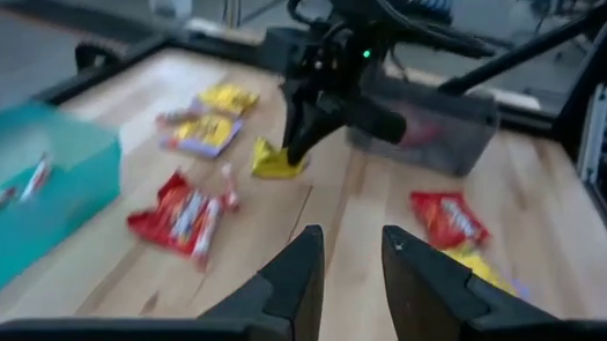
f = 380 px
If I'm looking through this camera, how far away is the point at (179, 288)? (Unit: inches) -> ~12.4 inches
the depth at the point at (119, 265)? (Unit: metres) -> ~0.326 metres
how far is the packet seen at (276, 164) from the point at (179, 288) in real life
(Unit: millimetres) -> ~163 millimetres
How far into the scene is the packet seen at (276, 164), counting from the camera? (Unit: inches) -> ~16.3 inches
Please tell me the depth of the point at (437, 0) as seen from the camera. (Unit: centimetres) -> ~96.4 centimetres
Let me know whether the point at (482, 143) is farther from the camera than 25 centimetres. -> yep
